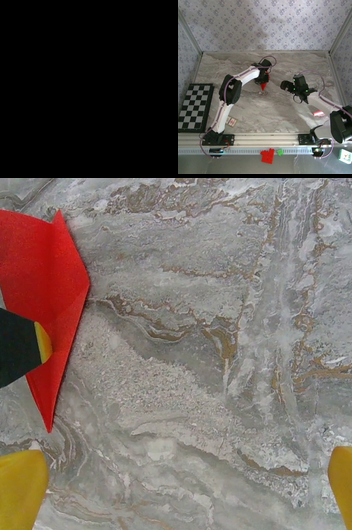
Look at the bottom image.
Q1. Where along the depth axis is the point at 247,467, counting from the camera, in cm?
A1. 16.8 centimetres

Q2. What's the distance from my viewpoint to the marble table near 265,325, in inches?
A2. 6.9 inches

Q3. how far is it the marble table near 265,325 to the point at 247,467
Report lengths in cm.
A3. 8.7 centimetres

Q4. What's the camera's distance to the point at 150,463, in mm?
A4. 200 millimetres

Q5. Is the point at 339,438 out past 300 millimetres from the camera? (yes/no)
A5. No

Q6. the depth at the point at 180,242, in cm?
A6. 21.8 centimetres

